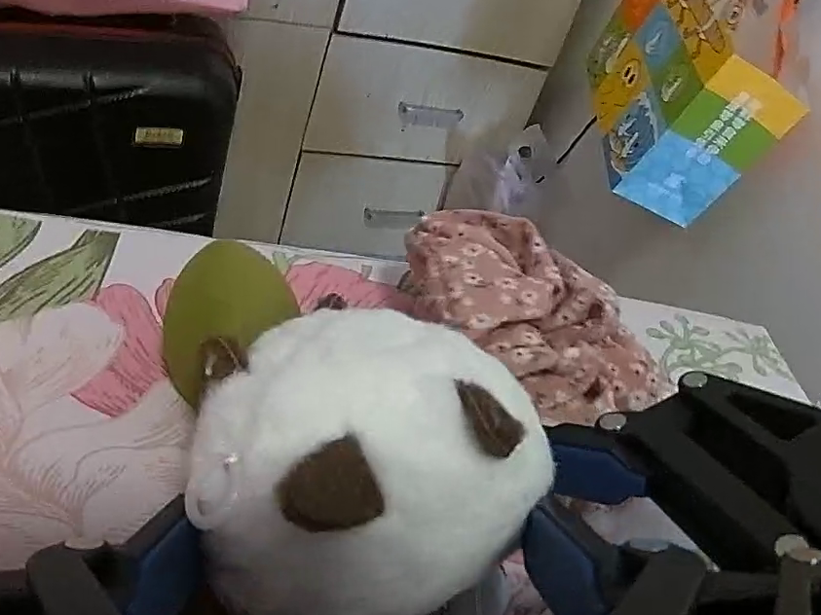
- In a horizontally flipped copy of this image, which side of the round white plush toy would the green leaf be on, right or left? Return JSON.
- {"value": "right"}
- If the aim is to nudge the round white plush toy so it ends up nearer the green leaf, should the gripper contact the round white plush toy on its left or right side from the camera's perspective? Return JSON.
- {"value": "right"}
